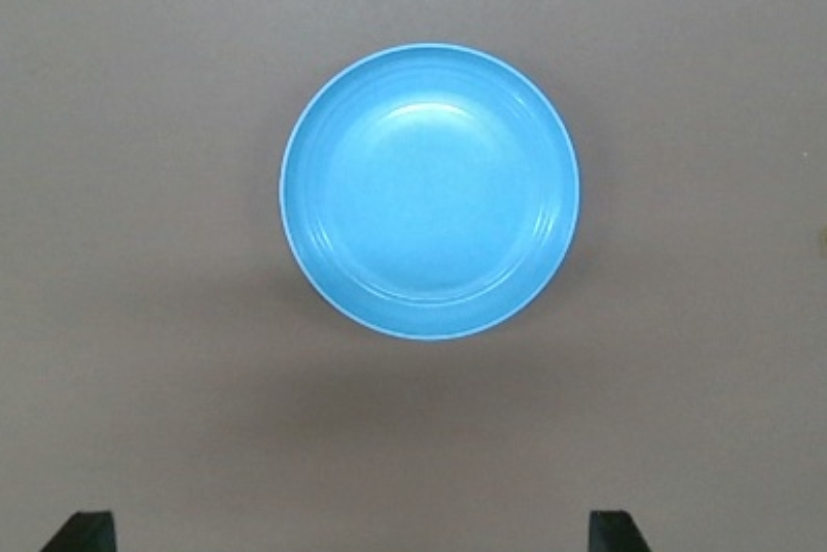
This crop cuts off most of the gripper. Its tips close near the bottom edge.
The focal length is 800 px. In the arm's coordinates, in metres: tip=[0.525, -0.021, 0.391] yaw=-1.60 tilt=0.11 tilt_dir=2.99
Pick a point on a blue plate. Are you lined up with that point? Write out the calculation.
Blue plate: at (431, 191)
Going straight down, the gripper lands at: (397, 204)
Gap right in the image: about 0.023 m
Gap up in the image: about 0.009 m
Image right, in the arm's axes = (cos(yaw), sin(yaw)) = (cos(-1.60), sin(-1.60)) = (-0.029, -1.000)
Image up, in the arm's axes = (-sin(yaw), cos(yaw)) = (1.000, -0.029)
Move = gap right * image right + gap up * image up = 0.023 * (-0.029, -1.000) + 0.009 * (1.000, -0.029) = (0.008, -0.023) m
New position = tip + move = (0.525, -0.021) + (0.008, -0.023) = (0.533, -0.044) m
Length of the move = sqrt(0.008^2 + (-0.023)^2) = 0.024 m
Lined up (within 0.02 m)? 0.024 >= 0.02, so no
